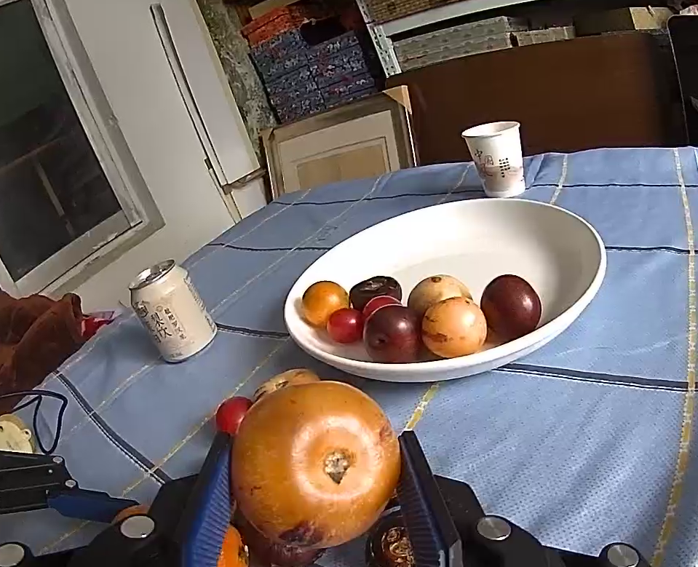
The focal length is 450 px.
**Which is at a greater distance from the camera, the tan-orange round fruit @ 316,464 or the surface at 27,422?**
Farther: the surface at 27,422

**Say the depth of the surface at 502,106. Answer in cm.**
The depth is 122.1 cm.

**How far into the scene is the surface at 423,172, counting from the camera, in cm?**
Close to 69.6 cm.

**What distance is the surface at 338,268 from the camera at, in cm?**
42.6 cm from the camera.

**Tell me: the surface at 561,460 or the surface at 568,110, which is nearer the camera?**
I'd say the surface at 561,460.

**distance from camera to the surface at 344,121, in cm?**
I'd say 151.7 cm.

**Next, the distance between the tan-orange round fruit @ 316,464 and the surface at 338,268. Answer in cm.**
Just about 33.4 cm.

